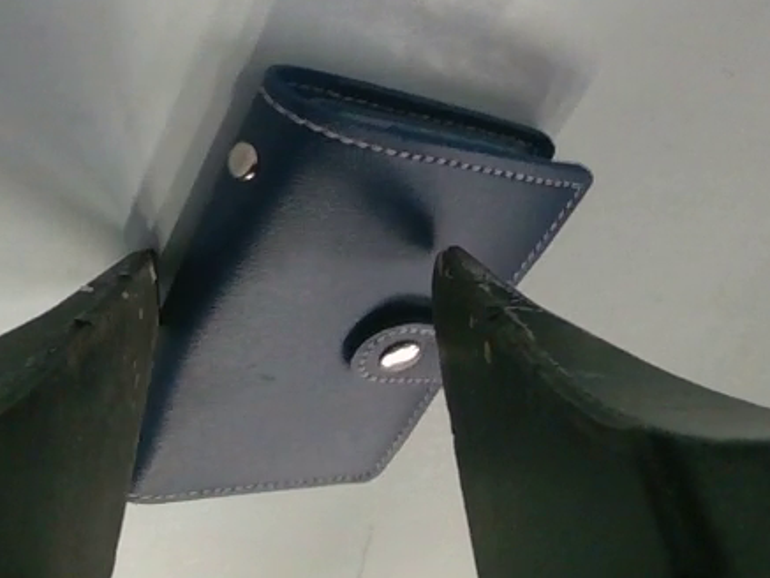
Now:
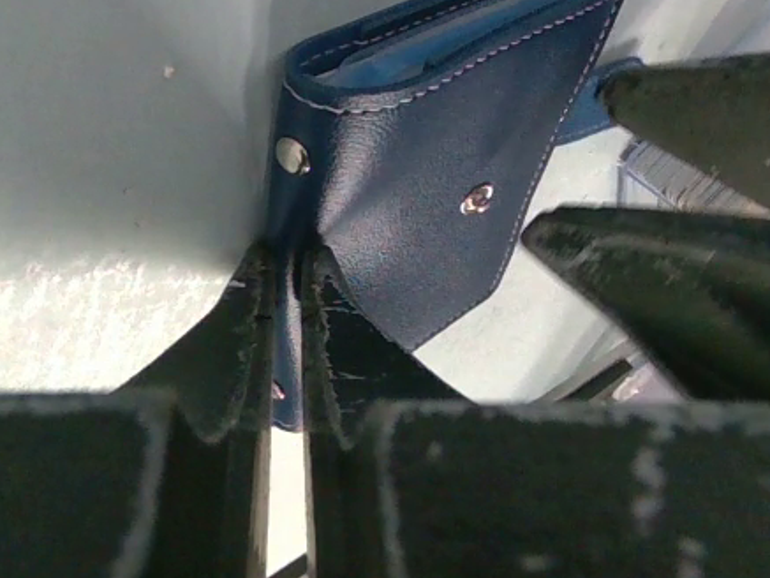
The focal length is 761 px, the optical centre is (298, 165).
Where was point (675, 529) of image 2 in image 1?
on the gripper
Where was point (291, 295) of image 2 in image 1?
on the gripper
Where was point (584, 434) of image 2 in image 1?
on the gripper
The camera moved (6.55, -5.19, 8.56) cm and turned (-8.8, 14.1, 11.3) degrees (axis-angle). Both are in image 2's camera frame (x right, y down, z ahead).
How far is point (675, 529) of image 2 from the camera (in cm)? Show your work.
In image 1: it moves with the camera, so can't triangulate
Depth ≈ 3.0 cm
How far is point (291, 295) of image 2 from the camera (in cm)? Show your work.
In image 1: it moves with the camera, so can't triangulate
Depth ≈ 11.3 cm
